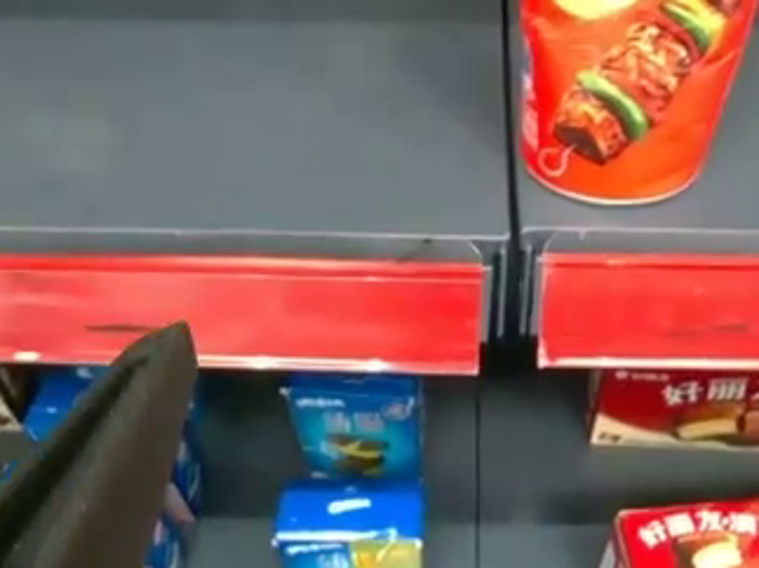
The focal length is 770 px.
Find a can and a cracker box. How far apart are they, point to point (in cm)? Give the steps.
Can: at (635, 15), depth ≈ 21.5 cm
Cracker box: at (717, 566), depth ≈ 50.2 cm
Gap in the image plane ≈ 26.0 cm
Depth gap = 50.2 - 21.5 = 28.7 cm
Total distance = sqrt(gap in the image plane^2 + depth gap^2) = sqrt(26.0^2 + 28.7^2) = 38.7 cm
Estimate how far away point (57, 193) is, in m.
0.28
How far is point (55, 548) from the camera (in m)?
0.08
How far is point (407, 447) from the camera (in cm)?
58.5
